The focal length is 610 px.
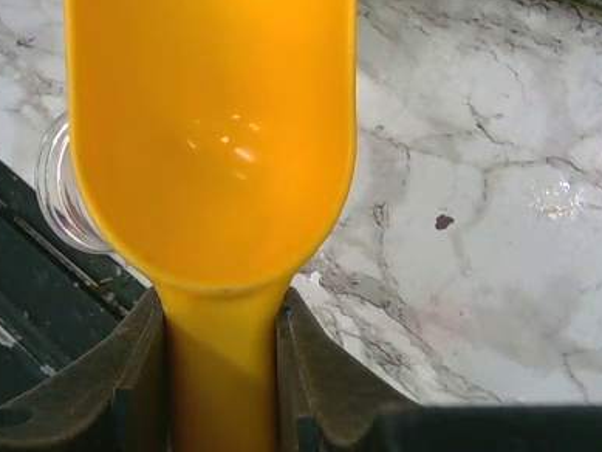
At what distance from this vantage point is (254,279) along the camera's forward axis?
11.8 cm

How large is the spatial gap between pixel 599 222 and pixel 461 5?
0.423ft

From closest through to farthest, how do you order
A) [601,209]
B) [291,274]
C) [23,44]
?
1. [291,274]
2. [601,209]
3. [23,44]

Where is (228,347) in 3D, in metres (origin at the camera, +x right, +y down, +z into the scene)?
(-0.015, 0.024, 0.121)

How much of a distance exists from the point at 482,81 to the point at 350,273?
122mm

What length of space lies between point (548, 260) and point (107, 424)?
284 millimetres

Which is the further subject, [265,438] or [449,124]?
[449,124]

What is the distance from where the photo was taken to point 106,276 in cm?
39.3

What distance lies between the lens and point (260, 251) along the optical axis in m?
0.12

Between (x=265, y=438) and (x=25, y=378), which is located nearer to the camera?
(x=265, y=438)

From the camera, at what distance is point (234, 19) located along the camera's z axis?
135mm

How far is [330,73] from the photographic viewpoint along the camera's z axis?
0.423 feet

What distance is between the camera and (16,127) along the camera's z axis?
394 millimetres

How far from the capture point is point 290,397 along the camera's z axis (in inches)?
3.53

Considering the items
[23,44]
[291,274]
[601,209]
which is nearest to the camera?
[291,274]

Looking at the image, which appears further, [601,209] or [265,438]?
[601,209]

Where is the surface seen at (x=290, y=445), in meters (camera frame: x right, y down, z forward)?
(-0.002, 0.032, 0.089)

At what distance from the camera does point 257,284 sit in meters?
0.12

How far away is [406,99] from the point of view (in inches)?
12.89

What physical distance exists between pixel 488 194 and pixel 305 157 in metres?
0.21

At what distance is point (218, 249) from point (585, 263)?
24.3cm

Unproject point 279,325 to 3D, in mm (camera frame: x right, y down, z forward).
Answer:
(-4, 20, 119)

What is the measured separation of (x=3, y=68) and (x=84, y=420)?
1.281 feet
